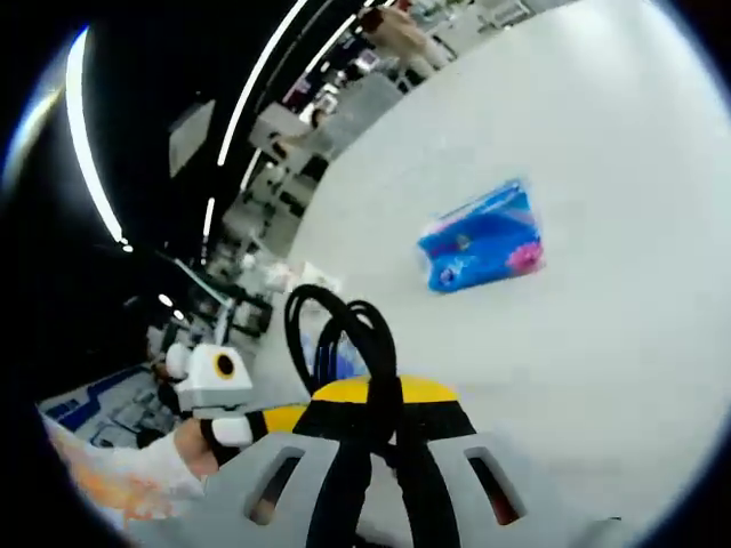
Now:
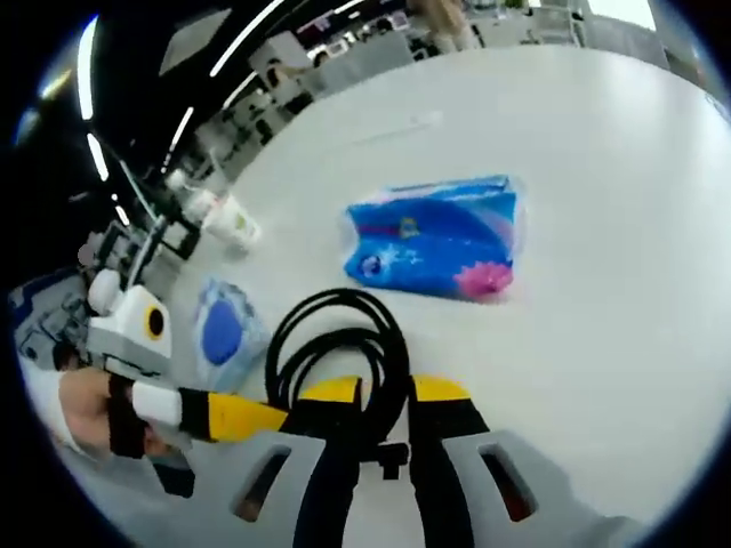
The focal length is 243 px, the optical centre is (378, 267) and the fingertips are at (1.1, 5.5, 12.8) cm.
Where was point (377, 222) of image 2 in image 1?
[441, 245]
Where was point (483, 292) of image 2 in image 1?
[527, 264]
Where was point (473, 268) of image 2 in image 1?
[515, 252]
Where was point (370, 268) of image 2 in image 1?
[447, 278]
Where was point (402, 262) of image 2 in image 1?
[468, 266]
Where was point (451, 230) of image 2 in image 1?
[493, 231]
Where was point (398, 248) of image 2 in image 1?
[461, 258]
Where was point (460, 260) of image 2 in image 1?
[505, 250]
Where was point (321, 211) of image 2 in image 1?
[388, 251]
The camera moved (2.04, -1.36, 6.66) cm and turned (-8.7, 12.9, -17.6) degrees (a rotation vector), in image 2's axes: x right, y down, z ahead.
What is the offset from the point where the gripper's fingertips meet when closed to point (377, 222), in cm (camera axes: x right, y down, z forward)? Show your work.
In image 1: (441, 245)
Lens distortion: too large to triangulate
Depth by eye ~ 19.2 cm
Right of the camera = (x - centre x) * depth / focal length = (377 - 378) * 19.2 / 243 = -0.1 cm
Down from the camera = (y - centre y) * depth / focal length = (222 - 267) * 19.2 / 243 = -3.6 cm
Offset = (right, down, depth) - fingertips = (-0.1, -3.6, 19.2) - (1.1, 5.5, 12.8) = (-1.2, -9.1, 6.4) cm
Between the fingers? no
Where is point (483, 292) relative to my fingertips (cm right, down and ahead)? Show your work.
In image 1: (527, 264)
Lens distortion: too large to triangulate
Depth by eye ~ 13.6 cm
Right of the camera ~ 6.4 cm
Down from the camera ~ 1.6 cm
Offset = (right, down, depth) - fingertips = (6.4, 1.6, 13.6) - (1.1, 5.5, 12.8) = (5.3, -3.9, 0.8) cm
Between the fingers? no
